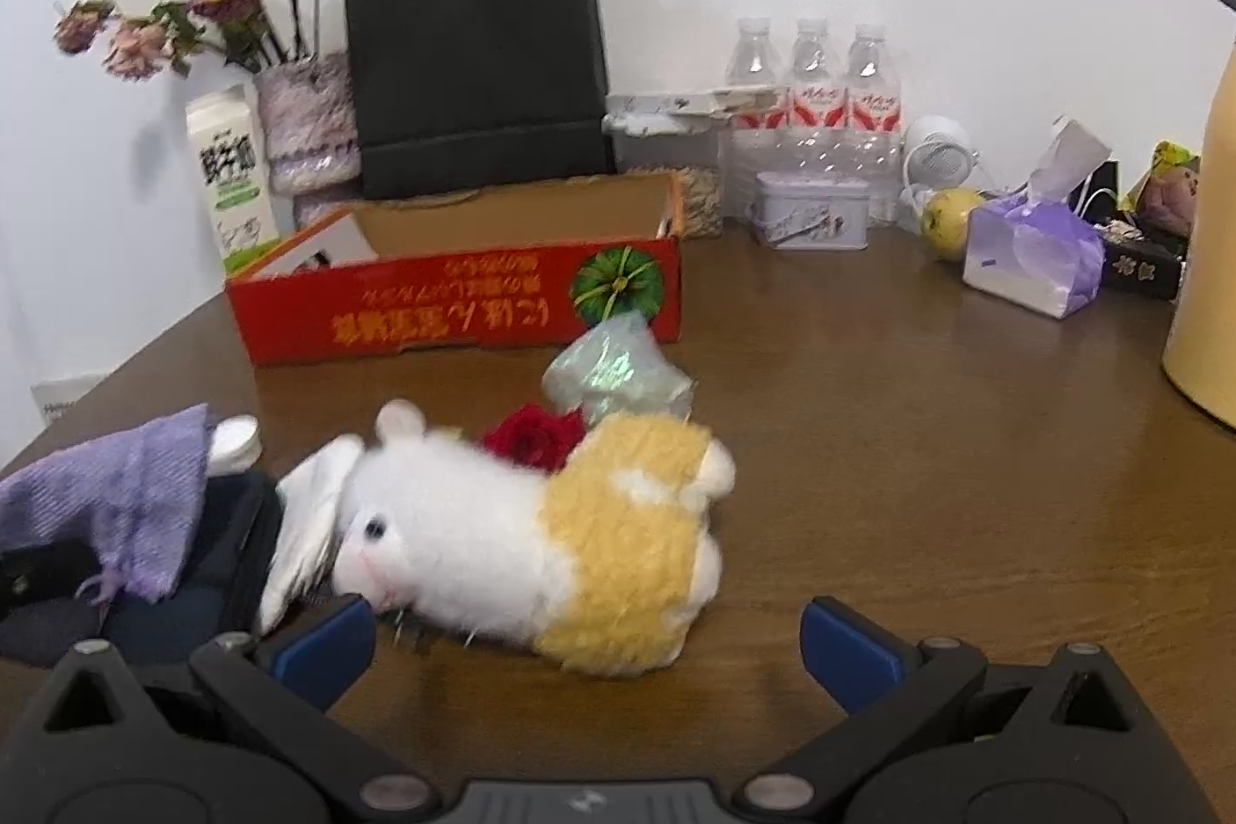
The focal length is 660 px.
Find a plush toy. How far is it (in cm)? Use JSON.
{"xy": [590, 564], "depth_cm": 17.6}
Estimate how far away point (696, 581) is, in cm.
18.1
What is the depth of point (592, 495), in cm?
19.1
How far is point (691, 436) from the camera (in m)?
0.23
